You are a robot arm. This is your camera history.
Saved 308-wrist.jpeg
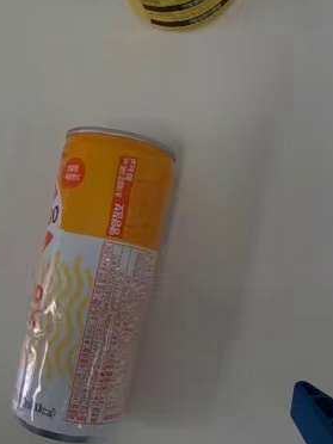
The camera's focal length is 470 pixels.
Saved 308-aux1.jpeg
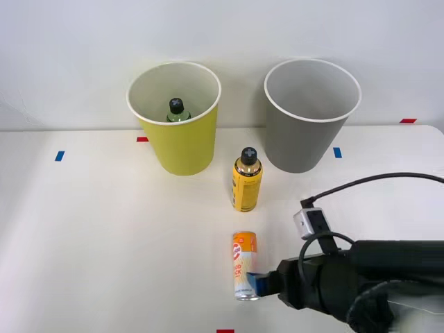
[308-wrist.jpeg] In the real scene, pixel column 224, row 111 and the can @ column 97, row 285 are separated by 11.0 cm, point to point.
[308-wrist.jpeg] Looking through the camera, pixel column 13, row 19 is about 27.8 cm away.
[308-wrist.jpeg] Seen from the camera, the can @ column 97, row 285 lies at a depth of 19.1 cm.
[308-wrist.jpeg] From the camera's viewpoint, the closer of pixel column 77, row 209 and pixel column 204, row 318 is pixel column 77, row 209.
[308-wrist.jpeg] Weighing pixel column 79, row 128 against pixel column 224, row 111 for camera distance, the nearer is pixel column 79, row 128.
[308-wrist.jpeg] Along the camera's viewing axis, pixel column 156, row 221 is 20.9 cm out.
